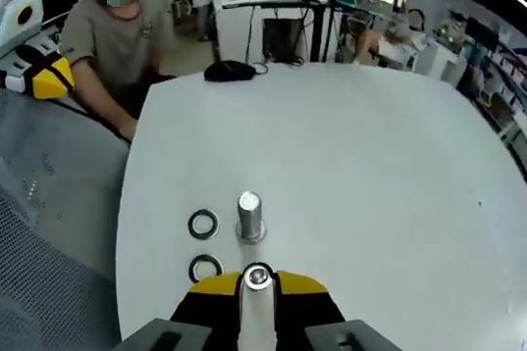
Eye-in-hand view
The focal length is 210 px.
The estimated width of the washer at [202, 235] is 3.5 centimetres.
